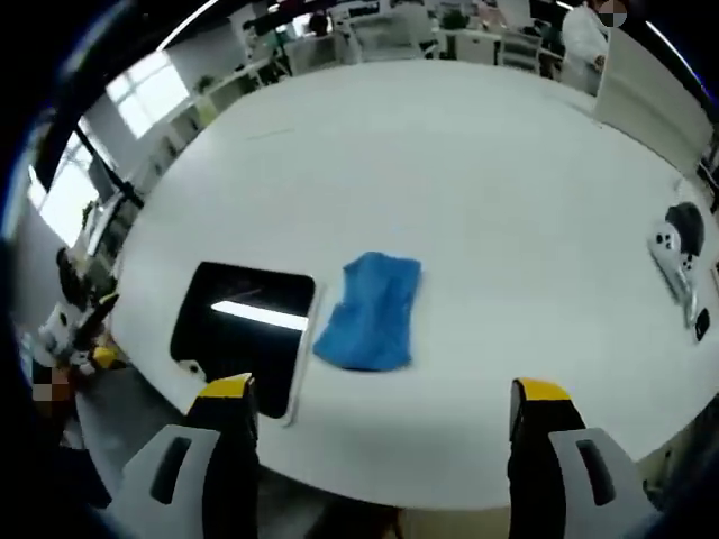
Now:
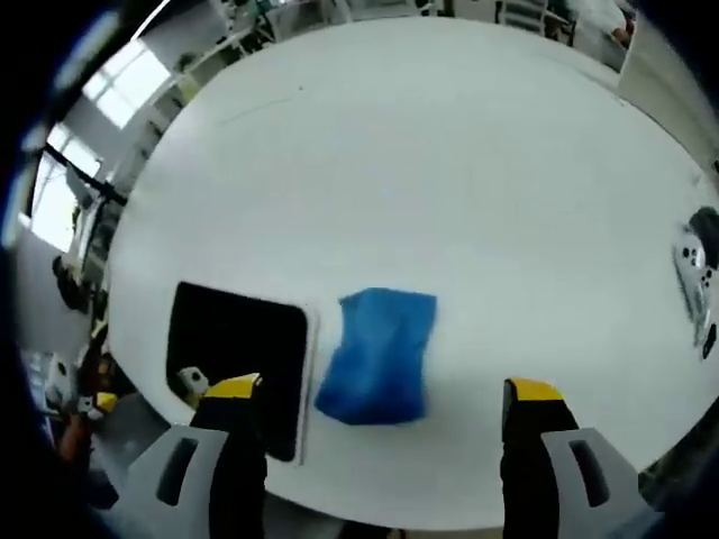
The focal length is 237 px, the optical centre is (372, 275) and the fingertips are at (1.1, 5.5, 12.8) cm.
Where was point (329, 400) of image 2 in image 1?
[327, 346]
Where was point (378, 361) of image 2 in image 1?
[372, 312]
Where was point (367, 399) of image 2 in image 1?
[361, 345]
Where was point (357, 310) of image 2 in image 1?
[358, 274]
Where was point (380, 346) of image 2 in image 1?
[374, 298]
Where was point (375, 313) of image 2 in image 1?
[372, 273]
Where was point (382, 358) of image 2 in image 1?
[375, 310]
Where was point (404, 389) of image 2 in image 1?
[394, 337]
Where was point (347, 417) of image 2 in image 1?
[342, 362]
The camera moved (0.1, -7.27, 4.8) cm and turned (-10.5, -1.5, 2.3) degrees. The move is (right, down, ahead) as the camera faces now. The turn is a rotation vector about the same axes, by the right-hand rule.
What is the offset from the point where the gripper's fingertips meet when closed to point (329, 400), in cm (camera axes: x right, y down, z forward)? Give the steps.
In image 1: (327, 346)
Lens distortion: too large to triangulate
Depth ≈ 16.1 cm
Right of the camera ≈ -3.3 cm
Down from the camera ≈ 9.6 cm
Offset = (right, down, depth) − fingertips = (-3.3, 9.6, 16.1) − (1.1, 5.5, 12.8) = (-4.4, 4.1, 3.3) cm
Between the fingers? no
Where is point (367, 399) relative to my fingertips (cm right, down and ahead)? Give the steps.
In image 1: (361, 345)
Lens distortion: too large to triangulate
Depth ≈ 15.2 cm
Right of the camera ≈ -0.4 cm
Down from the camera ≈ 8.8 cm
Offset = (right, down, depth) − fingertips = (-0.4, 8.8, 15.2) − (1.1, 5.5, 12.8) = (-1.5, 3.3, 2.4) cm
Between the fingers? no
